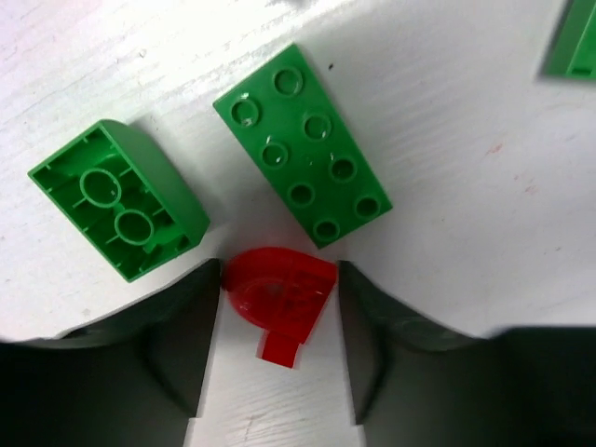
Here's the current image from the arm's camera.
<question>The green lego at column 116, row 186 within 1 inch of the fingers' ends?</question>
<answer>No</answer>
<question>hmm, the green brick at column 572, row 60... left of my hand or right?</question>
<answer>Right</answer>
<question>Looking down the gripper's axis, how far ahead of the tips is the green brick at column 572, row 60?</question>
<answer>1 inch</answer>
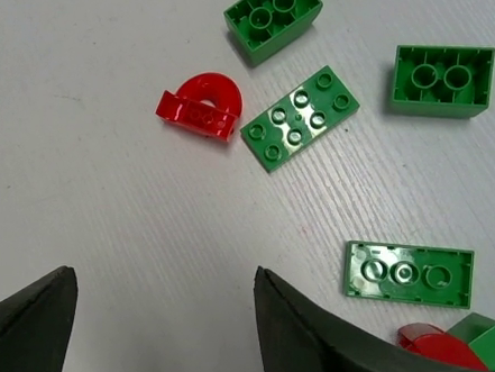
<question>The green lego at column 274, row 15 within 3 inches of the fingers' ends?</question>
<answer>No</answer>
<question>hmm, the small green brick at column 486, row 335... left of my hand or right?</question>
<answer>Right</answer>
